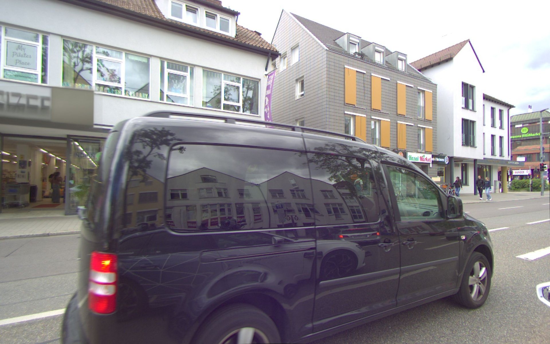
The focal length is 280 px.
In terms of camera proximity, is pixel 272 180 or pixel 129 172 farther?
pixel 272 180

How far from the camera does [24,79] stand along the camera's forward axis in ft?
33.4

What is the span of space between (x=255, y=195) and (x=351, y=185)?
1120 mm

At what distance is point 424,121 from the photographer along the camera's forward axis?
73.1 feet

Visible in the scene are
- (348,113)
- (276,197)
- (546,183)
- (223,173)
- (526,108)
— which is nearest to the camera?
(223,173)

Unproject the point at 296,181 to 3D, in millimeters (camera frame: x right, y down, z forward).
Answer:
(176, 64, 2556)

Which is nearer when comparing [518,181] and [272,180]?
[272,180]

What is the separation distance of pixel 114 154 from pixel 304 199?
4.94 ft

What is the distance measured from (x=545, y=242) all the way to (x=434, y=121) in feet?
72.2

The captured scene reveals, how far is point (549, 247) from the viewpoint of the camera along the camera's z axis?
5867 mm

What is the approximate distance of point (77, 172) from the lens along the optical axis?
1428mm

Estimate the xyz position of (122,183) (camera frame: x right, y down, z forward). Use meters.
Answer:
(-0.83, 0.05, 1.52)

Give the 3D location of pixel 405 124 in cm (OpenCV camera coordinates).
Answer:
(955, -354, 2095)

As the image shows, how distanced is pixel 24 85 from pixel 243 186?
491 inches

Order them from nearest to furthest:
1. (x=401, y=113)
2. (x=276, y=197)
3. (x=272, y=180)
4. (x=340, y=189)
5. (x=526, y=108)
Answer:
1. (x=340, y=189)
2. (x=276, y=197)
3. (x=272, y=180)
4. (x=401, y=113)
5. (x=526, y=108)

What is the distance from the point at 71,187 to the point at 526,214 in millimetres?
14554

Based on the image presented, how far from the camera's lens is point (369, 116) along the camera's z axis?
1906cm

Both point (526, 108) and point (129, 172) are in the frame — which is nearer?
point (129, 172)

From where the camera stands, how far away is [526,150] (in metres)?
59.5

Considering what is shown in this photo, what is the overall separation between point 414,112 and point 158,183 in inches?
920

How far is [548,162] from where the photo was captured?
183 feet

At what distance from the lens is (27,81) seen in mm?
10153

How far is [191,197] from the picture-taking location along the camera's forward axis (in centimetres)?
318
